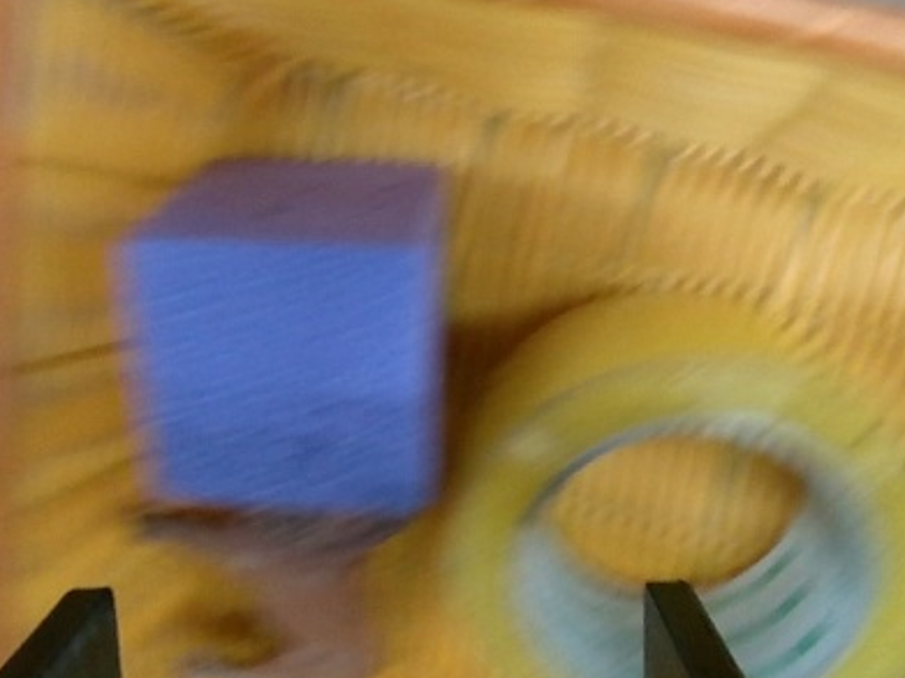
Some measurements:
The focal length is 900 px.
Sweeping sideways from the photo's centre, which direction gets you to the edge without ever passing the purple cube at pixel (281, 281), left or right?
right

If a tool sweeps the purple cube at pixel (281, 281) leftward in the camera image, does the purple cube at pixel (281, 281) get closer to the tape at pixel (836, 614)?
no

Which half of the photo should I crop off to keep the tape at pixel (836, 614), right or left?
left

